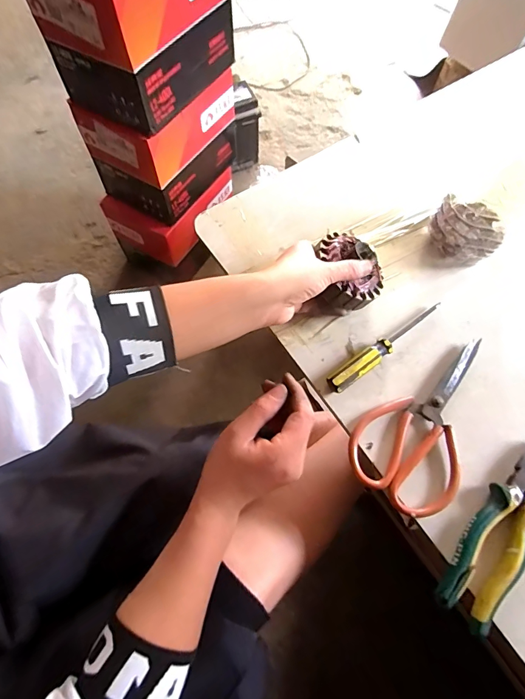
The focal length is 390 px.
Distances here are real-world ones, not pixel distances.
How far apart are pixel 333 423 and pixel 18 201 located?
110.4 cm

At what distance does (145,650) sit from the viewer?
0.991 feet

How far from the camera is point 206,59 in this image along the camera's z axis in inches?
26.15

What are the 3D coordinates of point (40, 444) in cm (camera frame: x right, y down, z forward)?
(-16.5, 7.1, 29.2)

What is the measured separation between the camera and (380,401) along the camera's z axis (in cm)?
42.4

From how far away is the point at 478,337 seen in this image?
453 millimetres

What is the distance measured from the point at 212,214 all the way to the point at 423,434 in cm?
37.8

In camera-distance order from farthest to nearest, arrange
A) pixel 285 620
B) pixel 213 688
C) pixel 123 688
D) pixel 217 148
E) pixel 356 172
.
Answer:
pixel 217 148 → pixel 285 620 → pixel 356 172 → pixel 213 688 → pixel 123 688

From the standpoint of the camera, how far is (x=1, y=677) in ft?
1.107

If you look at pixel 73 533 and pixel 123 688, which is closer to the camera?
pixel 123 688

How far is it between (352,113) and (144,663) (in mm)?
1429

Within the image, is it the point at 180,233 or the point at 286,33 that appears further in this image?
the point at 286,33

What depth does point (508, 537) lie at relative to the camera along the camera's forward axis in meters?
0.368

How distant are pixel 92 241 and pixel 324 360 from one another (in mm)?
865

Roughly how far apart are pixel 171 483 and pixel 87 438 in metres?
0.176

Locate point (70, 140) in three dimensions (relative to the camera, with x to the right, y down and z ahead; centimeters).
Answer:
(-60.3, -65.7, 123.3)

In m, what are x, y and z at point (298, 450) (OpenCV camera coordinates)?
(0.030, 0.084, 0.327)

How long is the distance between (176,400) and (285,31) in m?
1.362

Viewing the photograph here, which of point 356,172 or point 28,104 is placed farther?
point 28,104

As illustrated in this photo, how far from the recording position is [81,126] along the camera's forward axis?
0.723 meters

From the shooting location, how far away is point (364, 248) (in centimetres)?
42.5

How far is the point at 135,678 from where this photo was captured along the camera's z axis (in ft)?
0.959

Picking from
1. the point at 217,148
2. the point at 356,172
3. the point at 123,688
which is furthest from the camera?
the point at 217,148
